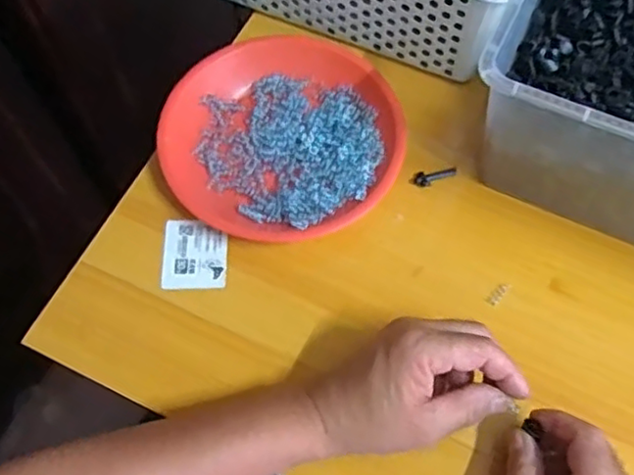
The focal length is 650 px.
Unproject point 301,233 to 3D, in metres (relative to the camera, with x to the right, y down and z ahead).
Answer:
(-0.012, -0.003, 0.495)

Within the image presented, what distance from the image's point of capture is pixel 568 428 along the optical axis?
39.3cm

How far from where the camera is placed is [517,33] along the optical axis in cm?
51.3

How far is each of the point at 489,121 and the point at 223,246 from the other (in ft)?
0.73

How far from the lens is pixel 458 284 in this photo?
0.49 m

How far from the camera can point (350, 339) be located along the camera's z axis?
0.48 meters

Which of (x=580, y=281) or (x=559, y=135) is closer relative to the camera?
(x=559, y=135)

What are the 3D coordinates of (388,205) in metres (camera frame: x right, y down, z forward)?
(0.058, -0.026, 0.524)

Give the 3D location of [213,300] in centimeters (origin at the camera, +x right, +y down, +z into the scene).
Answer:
(-7.9, 4.8, 49.4)

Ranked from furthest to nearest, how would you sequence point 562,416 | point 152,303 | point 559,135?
point 152,303 → point 559,135 → point 562,416

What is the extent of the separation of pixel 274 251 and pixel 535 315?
0.672 feet

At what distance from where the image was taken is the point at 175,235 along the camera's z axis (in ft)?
1.68

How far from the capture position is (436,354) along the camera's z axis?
0.39 metres

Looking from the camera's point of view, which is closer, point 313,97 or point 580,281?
point 580,281

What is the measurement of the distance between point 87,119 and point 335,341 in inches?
16.29

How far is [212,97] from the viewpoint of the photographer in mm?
556

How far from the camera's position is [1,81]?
628 millimetres

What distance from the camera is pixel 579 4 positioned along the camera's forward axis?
0.53 meters

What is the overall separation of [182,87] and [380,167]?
18.1cm

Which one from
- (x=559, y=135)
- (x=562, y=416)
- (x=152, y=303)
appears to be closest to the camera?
(x=562, y=416)

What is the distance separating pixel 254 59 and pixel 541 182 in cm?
26.4

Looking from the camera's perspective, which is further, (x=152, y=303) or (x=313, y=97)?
(x=313, y=97)

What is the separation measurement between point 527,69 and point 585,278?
0.550 feet
